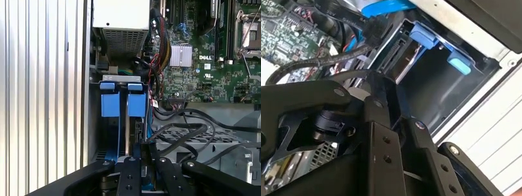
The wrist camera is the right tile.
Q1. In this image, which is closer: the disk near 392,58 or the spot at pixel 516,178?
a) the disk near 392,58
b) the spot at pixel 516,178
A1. a

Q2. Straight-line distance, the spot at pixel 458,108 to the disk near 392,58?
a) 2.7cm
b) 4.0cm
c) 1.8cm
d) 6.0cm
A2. d

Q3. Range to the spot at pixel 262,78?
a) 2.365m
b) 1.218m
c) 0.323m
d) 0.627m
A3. c

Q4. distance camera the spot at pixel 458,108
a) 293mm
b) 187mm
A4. b

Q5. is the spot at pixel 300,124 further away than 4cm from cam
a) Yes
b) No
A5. a

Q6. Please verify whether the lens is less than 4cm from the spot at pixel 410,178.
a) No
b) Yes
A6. a

